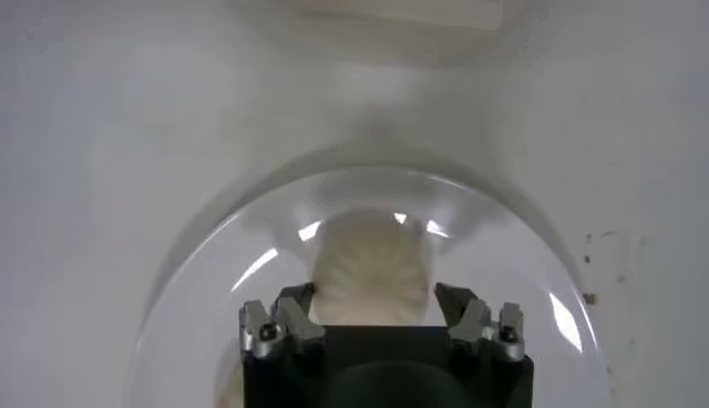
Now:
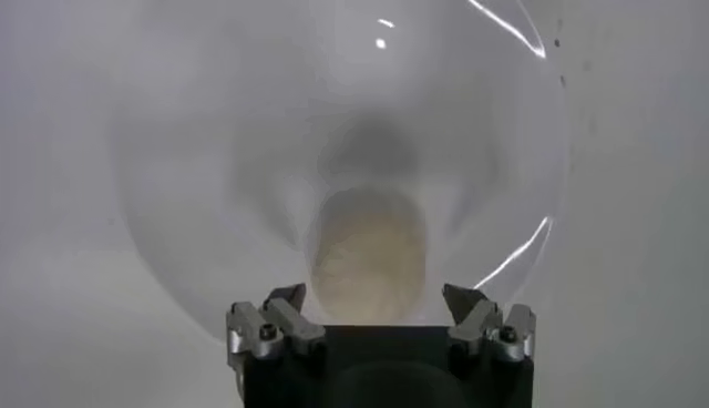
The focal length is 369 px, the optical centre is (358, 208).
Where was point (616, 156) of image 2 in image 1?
[651, 367]
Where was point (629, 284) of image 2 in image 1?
out of view
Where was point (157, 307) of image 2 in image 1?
out of view
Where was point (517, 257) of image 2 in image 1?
out of view
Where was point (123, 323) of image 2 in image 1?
out of view
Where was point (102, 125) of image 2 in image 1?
[112, 390]
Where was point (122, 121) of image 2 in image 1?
[132, 385]
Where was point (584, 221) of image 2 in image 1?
out of view
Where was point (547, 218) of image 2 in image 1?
out of view
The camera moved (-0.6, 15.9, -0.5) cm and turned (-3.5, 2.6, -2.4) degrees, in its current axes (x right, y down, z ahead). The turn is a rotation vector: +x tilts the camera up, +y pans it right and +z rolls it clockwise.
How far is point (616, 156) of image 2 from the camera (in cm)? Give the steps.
Match in image 1: (651, 367)
Lens distortion: small
Without the rotation = (651, 367) rotated by (3.5, -2.6, 2.4) degrees = (612, 347)
Shift in y = 347 - 156 = 191 px
Pixels from centre = 347 - 208 = 139 px
Depth = (focal length * move down - pixels from centre * move ahead) / shift = (369 * 15.9 - 139 * (-0.5)) / 191 = (5867.1 - (-69.5)) / 191 = 5936.6 / 191 = 31.1 cm
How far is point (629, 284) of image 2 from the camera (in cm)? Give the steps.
Match in image 1: out of view, so can't triangulate
Estimated depth ~ 31.4 cm
